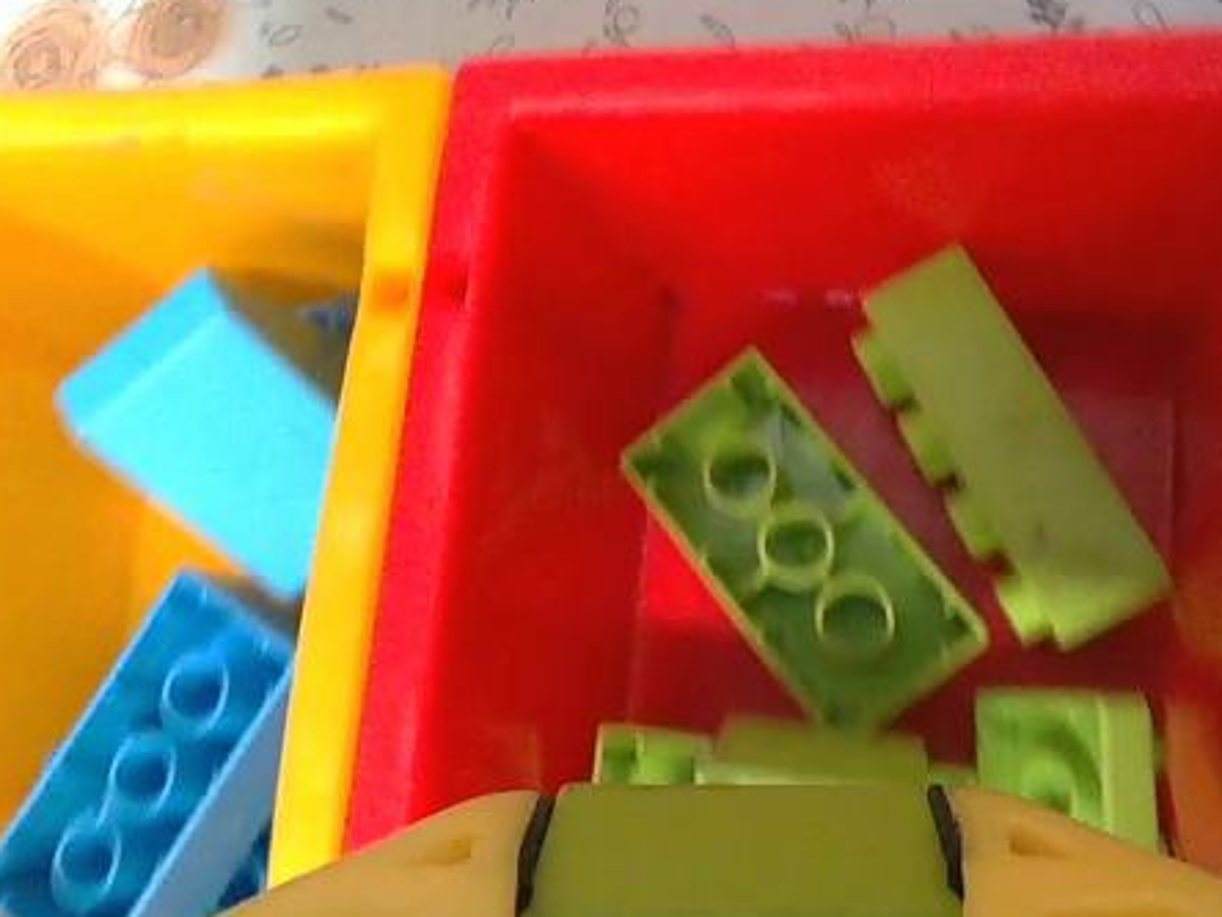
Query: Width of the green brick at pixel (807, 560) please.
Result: 0.032 m
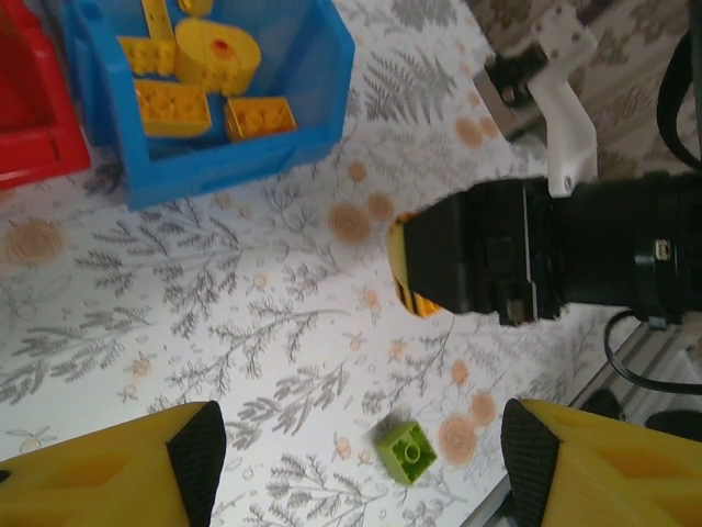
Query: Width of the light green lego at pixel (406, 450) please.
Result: 0.036 m
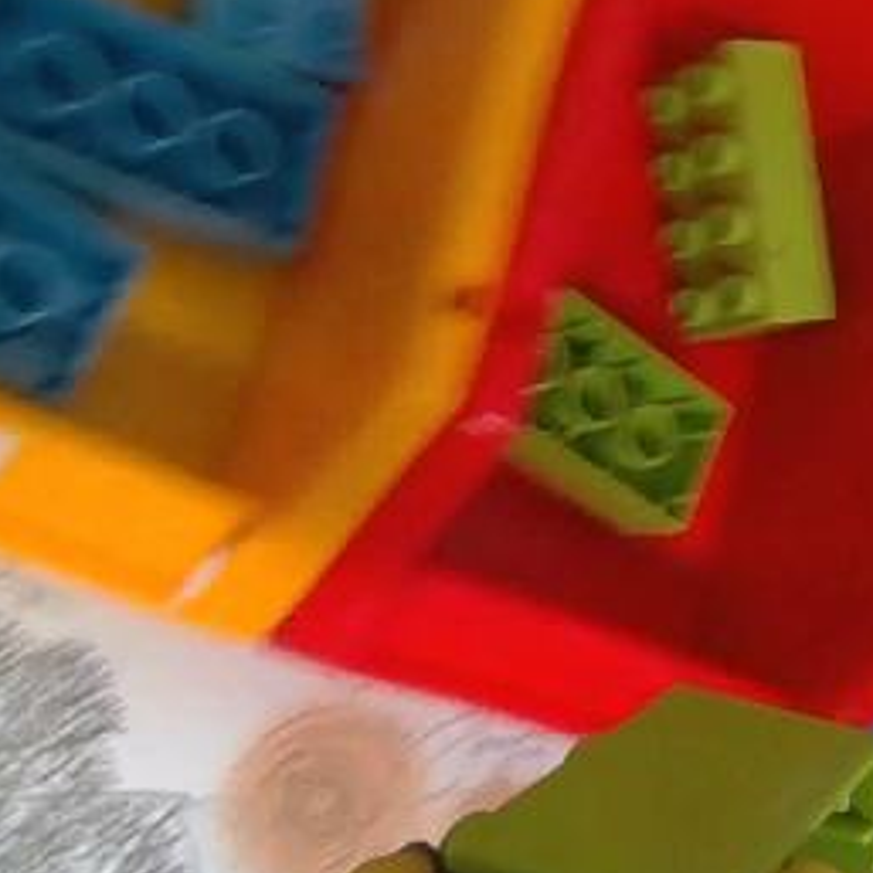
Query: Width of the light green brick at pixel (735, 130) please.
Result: 0.035 m
